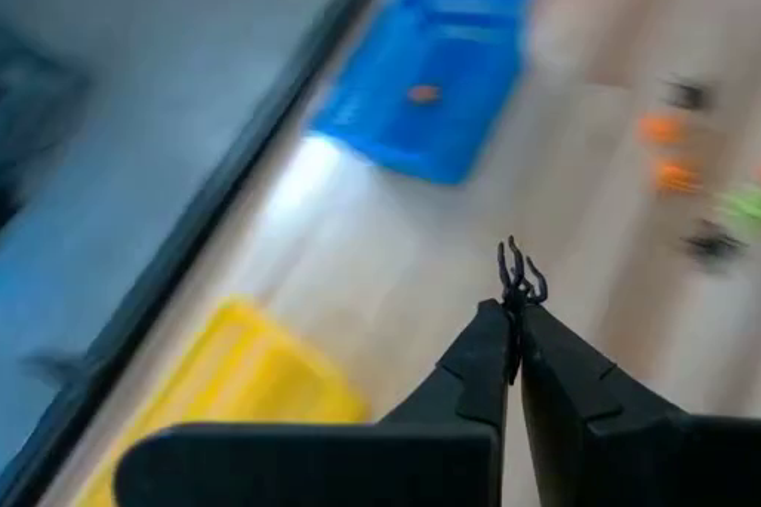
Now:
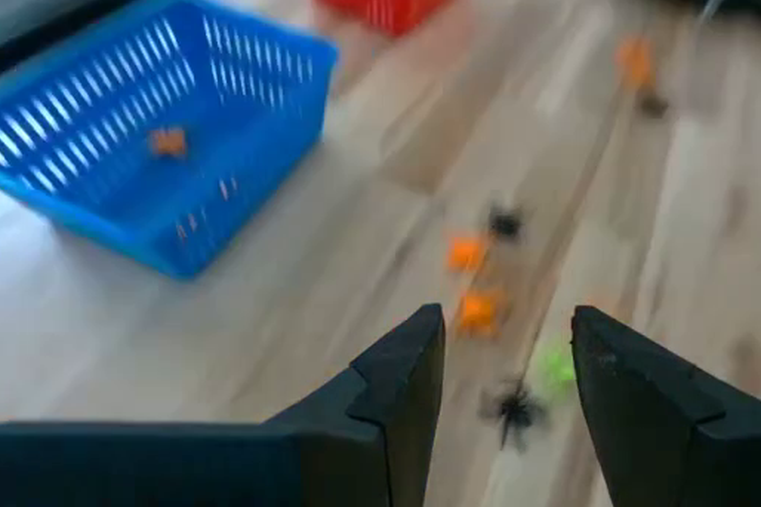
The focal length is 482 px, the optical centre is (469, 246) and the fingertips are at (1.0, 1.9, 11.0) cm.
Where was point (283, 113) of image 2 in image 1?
[498, 47]
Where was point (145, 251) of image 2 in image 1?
[426, 171]
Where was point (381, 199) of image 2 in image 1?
[581, 99]
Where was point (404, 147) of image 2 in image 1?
[597, 49]
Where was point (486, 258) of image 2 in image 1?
[680, 128]
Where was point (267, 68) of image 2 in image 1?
[482, 16]
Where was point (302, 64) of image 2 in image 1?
[508, 5]
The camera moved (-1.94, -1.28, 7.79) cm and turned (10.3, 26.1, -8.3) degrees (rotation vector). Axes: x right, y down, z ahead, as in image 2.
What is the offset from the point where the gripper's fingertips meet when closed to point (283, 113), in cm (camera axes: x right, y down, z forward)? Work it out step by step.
In image 1: (498, 47)
Lens distortion: small, but the parallax is too slight for a reliable depth
Estimated depth ≈ 24.0 cm
Right of the camera = (x - centre x) × depth / focal length = (283 - 469) × 24.0 / 482 = -9.3 cm
Down from the camera = (y - centre y) × depth / focal length = (113 - 246) × 24.0 / 482 = -6.6 cm
From the fingertips = (right, down, depth) - fingertips = (-9.3, -6.6, 24.0) - (1.0, 1.9, 11.0) = (-10.3, -8.5, 13.0) cm
Would the fingertips close on that exact spot? no
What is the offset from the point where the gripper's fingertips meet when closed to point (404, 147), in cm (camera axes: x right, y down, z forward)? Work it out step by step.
In image 1: (597, 49)
Lens distortion: small, but the parallax is too slight for a reliable depth
Estimated depth ≈ 31.1 cm
Right of the camera = (x - centre x) × depth / focal length = (404 - 469) × 31.1 / 482 = -4.2 cm
Down from the camera = (y - centre y) × depth / focal length = (147 - 246) × 31.1 / 482 = -6.4 cm
From the fingertips = (right, down, depth) - fingertips = (-4.2, -6.4, 31.1) - (1.0, 1.9, 11.0) = (-5.2, -8.3, 20.1) cm
Would the fingertips close on that exact spot? no
